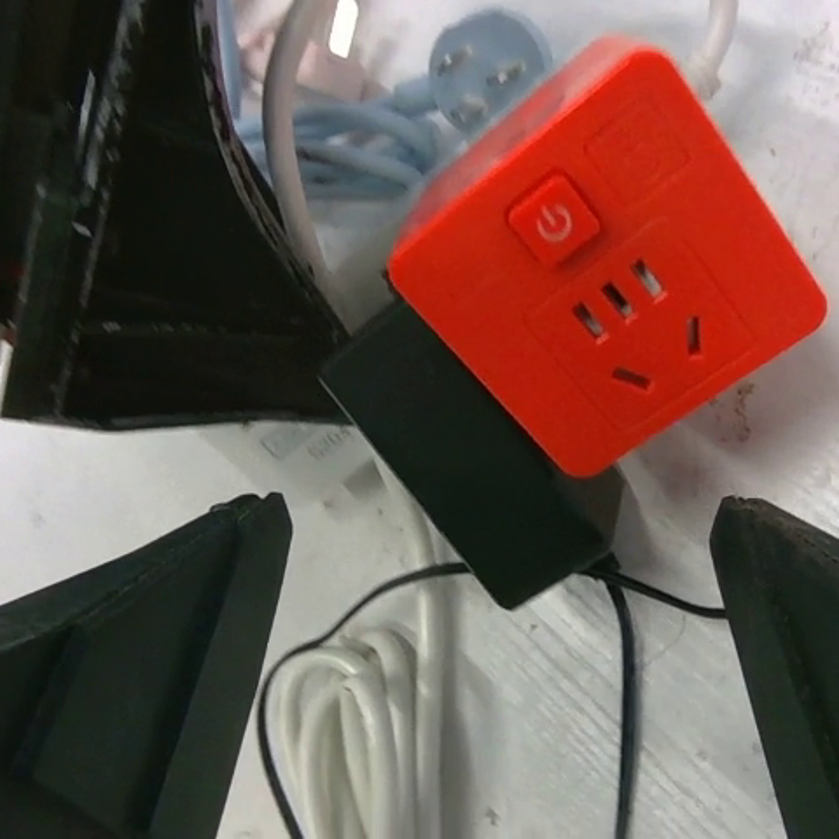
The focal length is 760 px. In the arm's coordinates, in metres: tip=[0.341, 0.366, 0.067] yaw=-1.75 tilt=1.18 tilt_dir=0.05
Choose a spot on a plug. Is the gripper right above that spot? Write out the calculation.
Plug: at (598, 270)
Spot straight below the gripper: (526, 517)
Offset right in the image ≈ 0.030 m
Offset up in the image ≈ 0.038 m
Image right, in the arm's axes = (cos(yaw), sin(yaw)) = (cos(-1.75), sin(-1.75)) = (-0.178, -0.984)
Image up, in the arm's axes = (-sin(yaw), cos(yaw)) = (0.984, -0.178)
Move = offset right × image right + offset up × image up = 0.030 × (-0.178, -0.984) + 0.038 × (0.984, -0.178) = (0.032, -0.036) m
New position = tip + move = (0.341, 0.366) + (0.032, -0.036) = (0.373, 0.330) m
Distance to move = √(0.032² + (-0.036)²) = 0.048 m
Lined up (within 0.02 m)? 0.048 ≥ 0.02, so no
